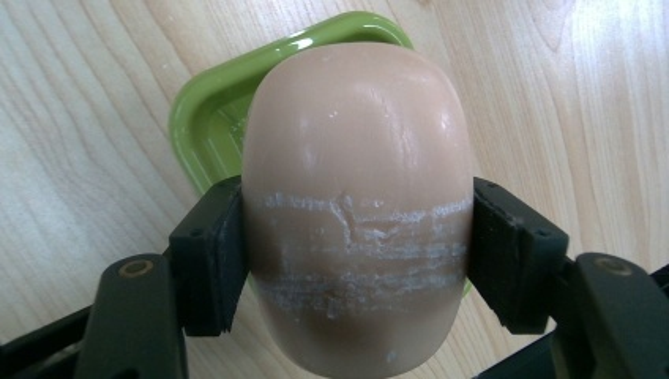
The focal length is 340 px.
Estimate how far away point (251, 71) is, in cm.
11.9
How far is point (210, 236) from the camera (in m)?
0.068
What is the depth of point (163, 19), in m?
0.137
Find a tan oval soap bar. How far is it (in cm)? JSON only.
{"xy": [355, 169], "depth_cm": 7.1}
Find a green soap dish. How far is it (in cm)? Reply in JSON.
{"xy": [210, 108], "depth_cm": 12.9}
